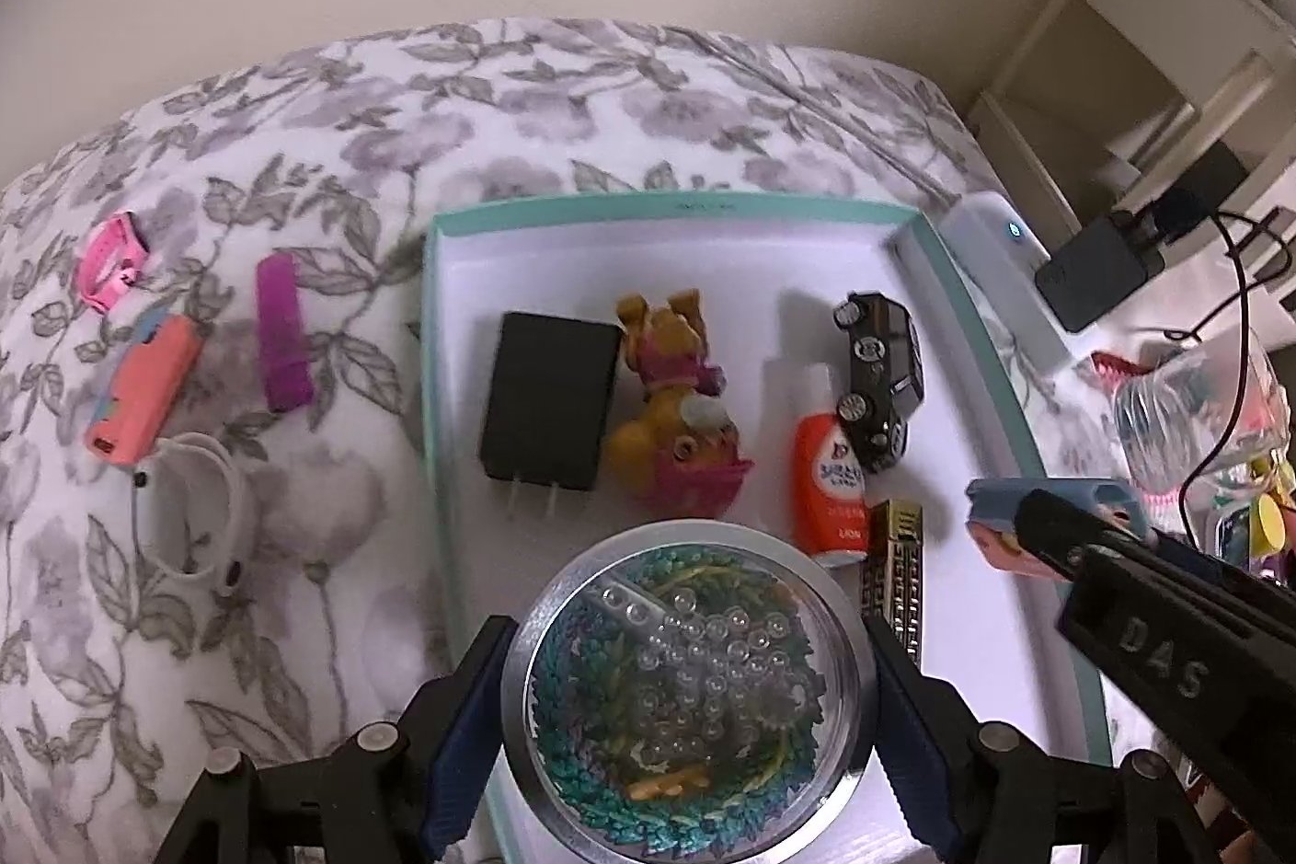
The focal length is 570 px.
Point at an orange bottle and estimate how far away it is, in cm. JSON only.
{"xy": [830, 517], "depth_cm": 18.6}
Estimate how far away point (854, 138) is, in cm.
30.4
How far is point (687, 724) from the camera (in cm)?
9.2
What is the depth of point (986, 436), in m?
0.237
